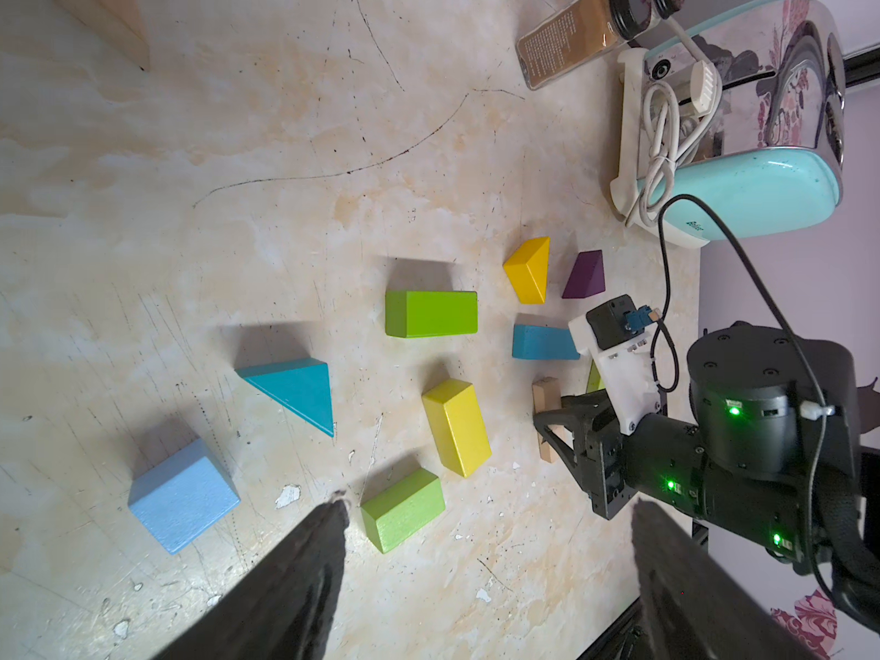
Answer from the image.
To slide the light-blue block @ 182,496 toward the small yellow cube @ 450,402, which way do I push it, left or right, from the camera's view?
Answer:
right
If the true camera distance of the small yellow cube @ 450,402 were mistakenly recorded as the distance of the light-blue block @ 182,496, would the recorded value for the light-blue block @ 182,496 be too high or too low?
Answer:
too high
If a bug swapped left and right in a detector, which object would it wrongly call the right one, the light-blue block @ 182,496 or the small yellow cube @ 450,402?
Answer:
the light-blue block
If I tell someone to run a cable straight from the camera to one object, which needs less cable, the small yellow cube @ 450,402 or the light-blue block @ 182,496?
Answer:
the light-blue block
